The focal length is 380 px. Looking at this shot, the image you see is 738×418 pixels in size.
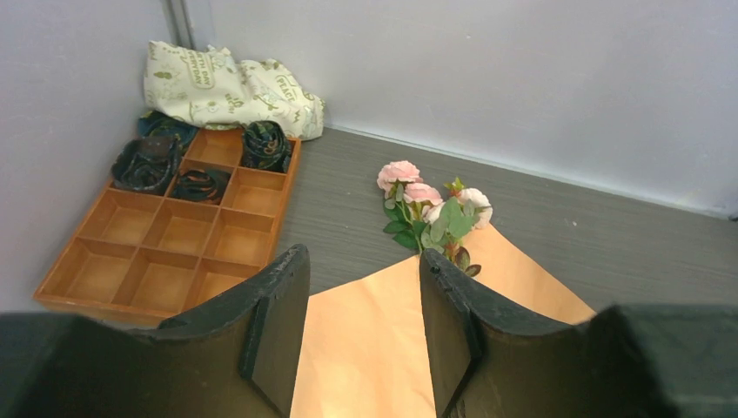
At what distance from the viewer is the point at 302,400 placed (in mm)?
433

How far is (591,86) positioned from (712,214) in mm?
444

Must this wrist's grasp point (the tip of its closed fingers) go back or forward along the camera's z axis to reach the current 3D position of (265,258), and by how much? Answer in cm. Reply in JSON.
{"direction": "forward", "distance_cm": 37.1}

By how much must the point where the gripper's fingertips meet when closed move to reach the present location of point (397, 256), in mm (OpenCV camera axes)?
(49, 55, 463)

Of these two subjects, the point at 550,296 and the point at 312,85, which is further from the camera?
the point at 312,85

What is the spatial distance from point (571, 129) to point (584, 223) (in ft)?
0.596

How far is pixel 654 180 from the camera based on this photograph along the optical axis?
77.0 cm

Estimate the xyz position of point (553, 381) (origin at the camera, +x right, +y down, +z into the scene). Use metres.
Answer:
(0.024, 0.022, 0.048)

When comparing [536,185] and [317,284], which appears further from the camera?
[536,185]

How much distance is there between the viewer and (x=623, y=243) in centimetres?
70.6

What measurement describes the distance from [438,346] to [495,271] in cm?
55.2

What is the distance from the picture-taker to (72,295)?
1.584ft

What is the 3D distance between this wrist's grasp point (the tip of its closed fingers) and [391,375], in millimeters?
399

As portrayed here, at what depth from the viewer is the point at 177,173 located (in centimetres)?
57.1

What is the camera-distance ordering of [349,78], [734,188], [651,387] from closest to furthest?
[651,387] → [349,78] → [734,188]

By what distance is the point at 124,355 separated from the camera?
0.138 feet

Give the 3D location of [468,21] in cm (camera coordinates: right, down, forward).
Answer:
(15.7, -29.9, 58.7)

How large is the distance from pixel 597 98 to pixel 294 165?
21.24 inches

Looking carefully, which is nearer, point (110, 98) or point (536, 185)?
point (110, 98)

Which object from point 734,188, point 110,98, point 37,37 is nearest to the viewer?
point 37,37

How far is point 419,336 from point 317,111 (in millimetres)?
438

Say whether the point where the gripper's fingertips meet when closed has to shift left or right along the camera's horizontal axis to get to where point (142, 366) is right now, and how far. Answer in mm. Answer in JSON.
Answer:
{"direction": "left", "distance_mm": 25}

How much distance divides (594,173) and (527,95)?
254 mm

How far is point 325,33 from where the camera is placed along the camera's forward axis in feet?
2.086

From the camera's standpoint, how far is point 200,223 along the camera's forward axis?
570mm

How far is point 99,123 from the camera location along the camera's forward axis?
1.732 ft

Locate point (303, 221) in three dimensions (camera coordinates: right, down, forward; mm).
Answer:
(-108, 17, 624)
